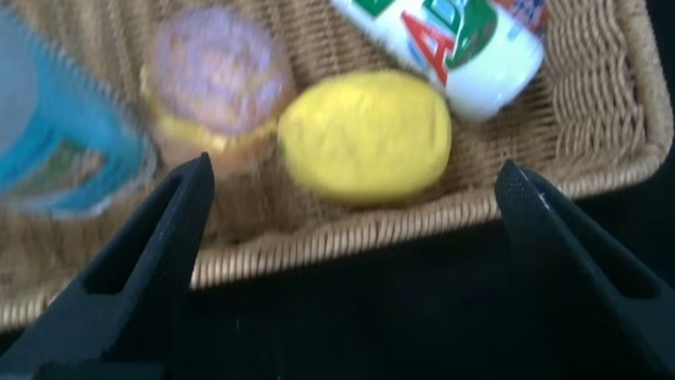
**Guess how far pixel (222, 89) is from the lens. Answer in centimeters.**
17.1 cm

**Could you tell me how far apart pixel (250, 300) and pixel (222, 89) really are? Answer in centimeters.**
11.5 cm

**Depth to pixel (250, 300), please. Answer in centimeters.**
21.9 cm

**depth from camera for pixel (144, 102)
Answer in centimeters.**
18.1 cm

**How far into the scene is pixel (5, 245), counting from the camera? Answer in centimeters.**
20.4 cm

**How far is pixel (336, 70) from where the picture was taken? Answer in centimeters.**
23.3 cm

**If you stretched a string from pixel (5, 245) straight to pixel (444, 128), how long would it be? Answer in centimeters.**
23.5 cm

